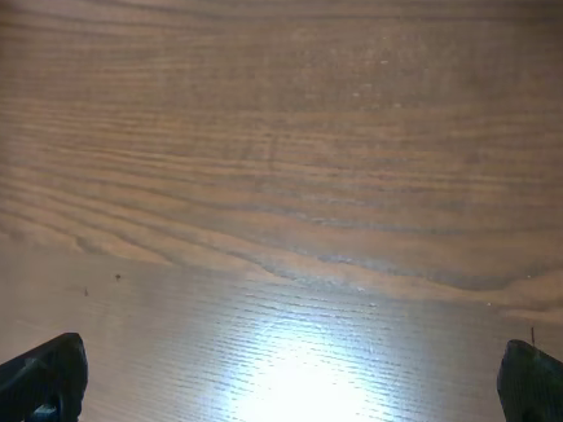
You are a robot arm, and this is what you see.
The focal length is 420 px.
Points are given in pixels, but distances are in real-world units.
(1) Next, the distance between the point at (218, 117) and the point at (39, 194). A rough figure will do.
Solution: 0.20 m
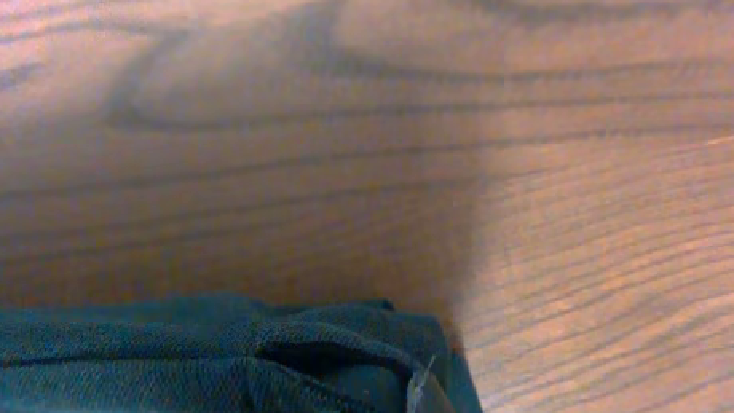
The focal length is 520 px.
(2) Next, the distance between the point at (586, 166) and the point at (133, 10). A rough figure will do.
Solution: 0.22 m
